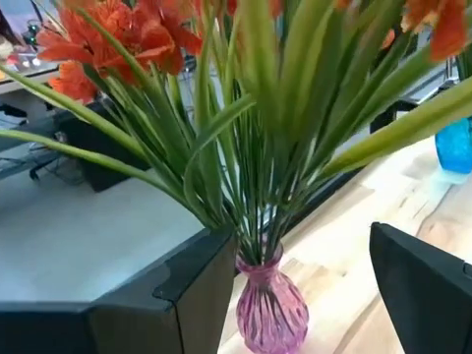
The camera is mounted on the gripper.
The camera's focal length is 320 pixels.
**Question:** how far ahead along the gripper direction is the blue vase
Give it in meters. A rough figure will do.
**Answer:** 0.34m.

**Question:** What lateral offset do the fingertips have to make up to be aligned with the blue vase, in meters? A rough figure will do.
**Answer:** Right 0.25m.

